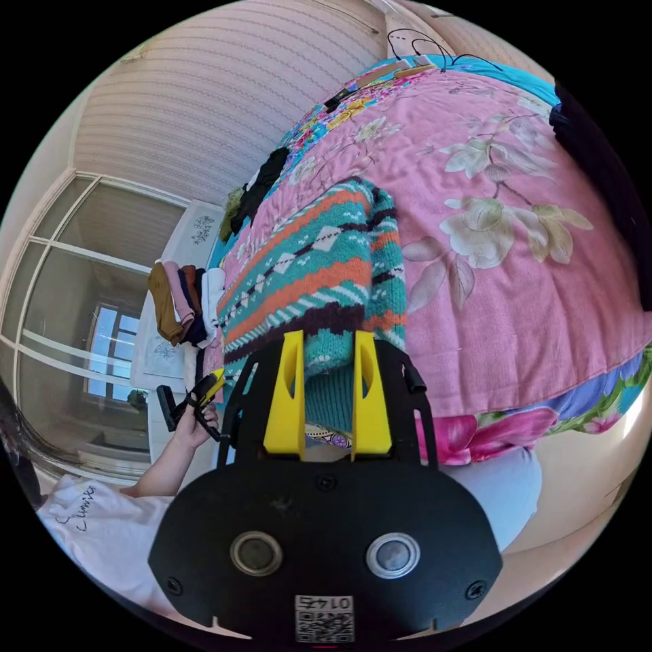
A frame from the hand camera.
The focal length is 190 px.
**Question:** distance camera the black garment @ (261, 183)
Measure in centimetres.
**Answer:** Roughly 85 cm.

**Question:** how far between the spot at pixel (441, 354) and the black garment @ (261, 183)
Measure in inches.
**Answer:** Straight line: 48 in.

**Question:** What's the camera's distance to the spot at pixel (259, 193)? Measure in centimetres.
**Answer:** Its depth is about 84 cm.

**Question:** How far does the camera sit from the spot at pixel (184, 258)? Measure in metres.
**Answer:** Looks like 1.41 m.

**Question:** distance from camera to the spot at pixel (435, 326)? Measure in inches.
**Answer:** The spot at pixel (435, 326) sits about 7 in away.

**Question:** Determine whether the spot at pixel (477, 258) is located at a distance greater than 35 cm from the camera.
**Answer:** nope

